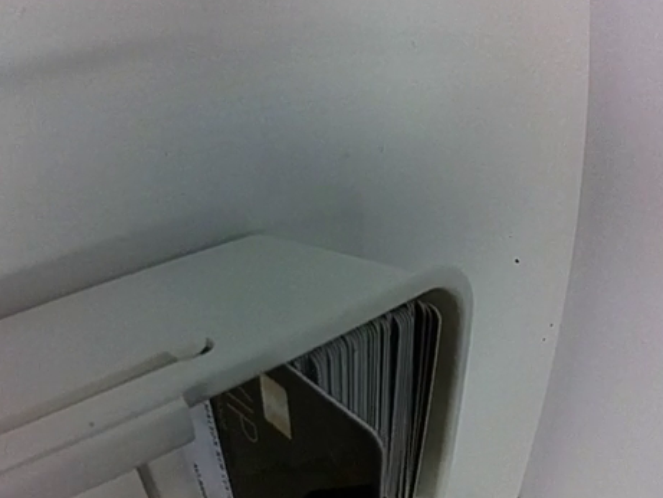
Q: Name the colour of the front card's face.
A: dark brown or black
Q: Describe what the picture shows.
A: A close-up of a pale plastic holder or machine with a stack of cards packed inside its rounded opening, the front one dark with a light square on it.
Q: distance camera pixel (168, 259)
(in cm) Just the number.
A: 12.2
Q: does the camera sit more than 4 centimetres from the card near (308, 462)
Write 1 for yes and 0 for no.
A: 1
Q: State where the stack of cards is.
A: inside the pale plastic holder
